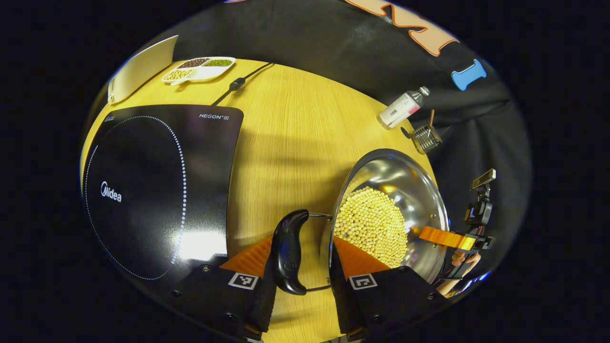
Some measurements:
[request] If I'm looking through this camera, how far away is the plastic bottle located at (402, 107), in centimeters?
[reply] 29.3 cm.
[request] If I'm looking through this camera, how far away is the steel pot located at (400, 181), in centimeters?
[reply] 21.3 cm.
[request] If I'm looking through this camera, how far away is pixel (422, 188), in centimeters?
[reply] 20.3 cm.
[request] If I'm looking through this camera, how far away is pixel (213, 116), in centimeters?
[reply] 12.8 cm.
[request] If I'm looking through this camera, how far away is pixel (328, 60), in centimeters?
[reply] 31.9 cm.
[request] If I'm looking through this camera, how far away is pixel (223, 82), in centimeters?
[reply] 22.2 cm.
